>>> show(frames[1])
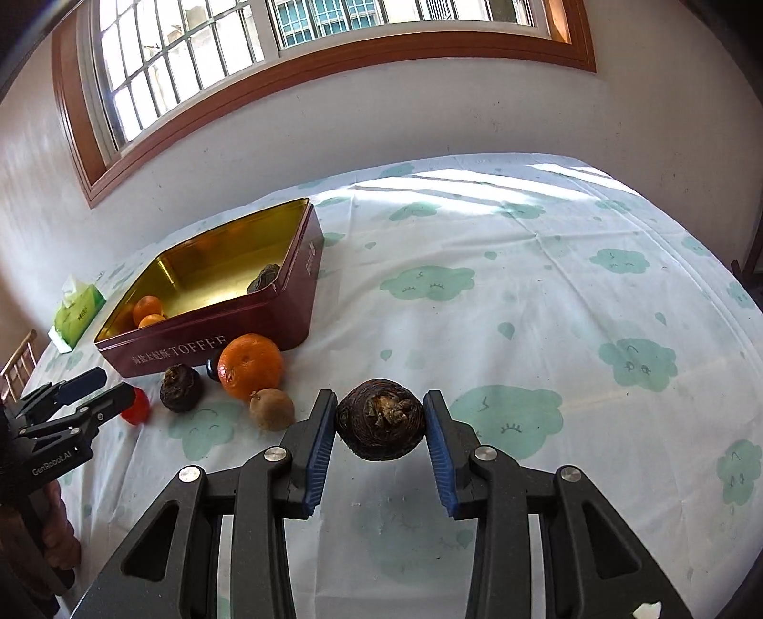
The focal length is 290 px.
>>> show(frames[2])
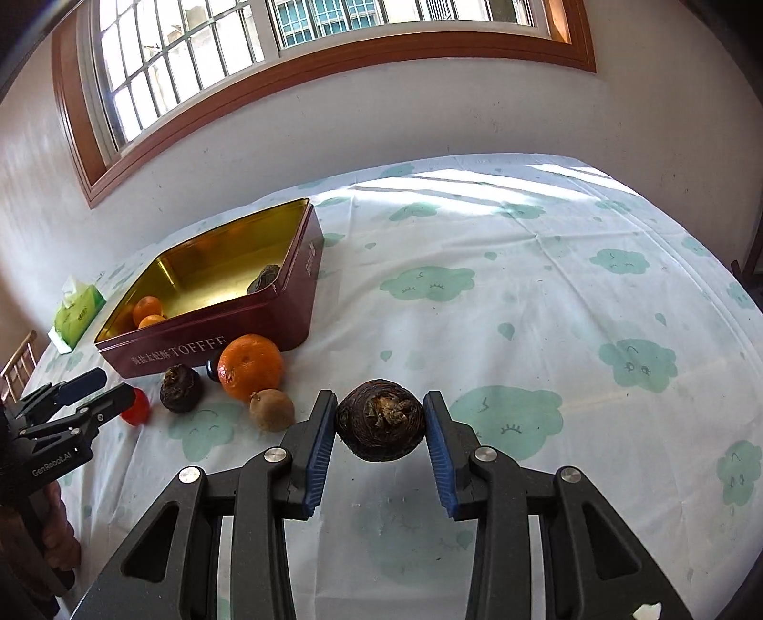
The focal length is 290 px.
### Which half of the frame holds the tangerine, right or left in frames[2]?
left

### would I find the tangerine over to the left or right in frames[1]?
left

